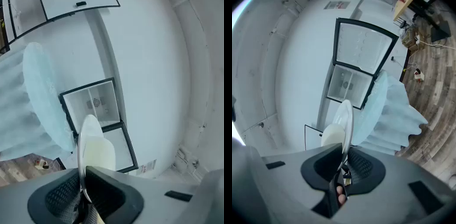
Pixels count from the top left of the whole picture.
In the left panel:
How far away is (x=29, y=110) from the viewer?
260mm

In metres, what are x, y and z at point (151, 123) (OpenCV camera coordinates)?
(0.704, 0.189, 1.621)

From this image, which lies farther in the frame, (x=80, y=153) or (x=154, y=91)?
(x=154, y=91)

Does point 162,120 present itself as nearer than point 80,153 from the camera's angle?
No

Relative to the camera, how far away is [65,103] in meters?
0.643

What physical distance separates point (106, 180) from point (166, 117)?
194.7cm

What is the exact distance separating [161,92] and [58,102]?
1518mm

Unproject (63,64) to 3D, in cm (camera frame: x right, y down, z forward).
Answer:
(-59.0, -64.2, 100.4)

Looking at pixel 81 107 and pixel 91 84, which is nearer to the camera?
pixel 91 84

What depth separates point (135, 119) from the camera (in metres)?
1.480

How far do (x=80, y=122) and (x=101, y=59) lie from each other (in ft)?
2.888

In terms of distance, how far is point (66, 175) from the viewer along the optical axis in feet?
0.232

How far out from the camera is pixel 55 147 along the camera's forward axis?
15.71 inches

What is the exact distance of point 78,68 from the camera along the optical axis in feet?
3.568

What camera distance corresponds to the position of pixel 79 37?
0.976 m

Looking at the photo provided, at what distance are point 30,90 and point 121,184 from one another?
0.427 metres

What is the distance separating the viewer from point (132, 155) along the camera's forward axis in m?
0.701
